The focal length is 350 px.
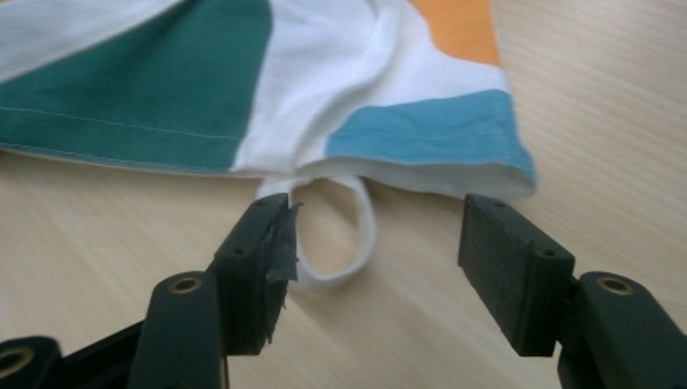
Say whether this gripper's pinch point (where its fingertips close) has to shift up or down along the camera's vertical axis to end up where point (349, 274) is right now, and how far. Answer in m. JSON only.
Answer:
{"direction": "down", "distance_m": 0.028}

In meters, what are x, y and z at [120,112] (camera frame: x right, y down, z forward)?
(-0.129, -0.047, 0.203)

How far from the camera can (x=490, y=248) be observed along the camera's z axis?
0.284 ft

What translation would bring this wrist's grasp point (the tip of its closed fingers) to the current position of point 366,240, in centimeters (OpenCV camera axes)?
(0.2, 1.5, 4.8)

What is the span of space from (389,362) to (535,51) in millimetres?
213

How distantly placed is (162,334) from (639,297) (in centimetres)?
8.1

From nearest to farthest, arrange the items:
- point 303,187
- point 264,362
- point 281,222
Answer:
1. point 281,222
2. point 264,362
3. point 303,187

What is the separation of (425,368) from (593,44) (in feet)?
0.766

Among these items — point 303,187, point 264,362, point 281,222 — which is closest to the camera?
point 281,222

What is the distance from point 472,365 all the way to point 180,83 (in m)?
0.214

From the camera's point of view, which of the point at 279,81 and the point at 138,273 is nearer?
the point at 138,273

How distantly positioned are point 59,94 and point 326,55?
0.521 ft

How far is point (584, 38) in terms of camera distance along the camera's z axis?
0.767 ft

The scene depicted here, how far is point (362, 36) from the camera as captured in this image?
0.229 metres

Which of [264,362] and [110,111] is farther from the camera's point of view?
[110,111]

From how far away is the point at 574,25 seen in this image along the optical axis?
24.1cm

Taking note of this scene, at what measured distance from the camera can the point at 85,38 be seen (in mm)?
220

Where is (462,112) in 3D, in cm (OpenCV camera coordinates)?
(6.5, -4.4, 19.0)

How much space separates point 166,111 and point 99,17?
9.2 centimetres

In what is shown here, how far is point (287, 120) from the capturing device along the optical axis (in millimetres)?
191

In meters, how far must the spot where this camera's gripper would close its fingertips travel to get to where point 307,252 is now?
0.059

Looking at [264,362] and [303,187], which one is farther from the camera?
[303,187]

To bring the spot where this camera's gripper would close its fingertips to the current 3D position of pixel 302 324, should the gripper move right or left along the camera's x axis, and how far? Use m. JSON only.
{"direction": "left", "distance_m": 0.026}

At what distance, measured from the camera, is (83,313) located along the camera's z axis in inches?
5.95

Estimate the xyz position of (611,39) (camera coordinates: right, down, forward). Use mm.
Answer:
(179, -103, 233)

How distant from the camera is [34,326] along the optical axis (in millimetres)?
149

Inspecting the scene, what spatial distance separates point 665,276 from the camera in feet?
0.505
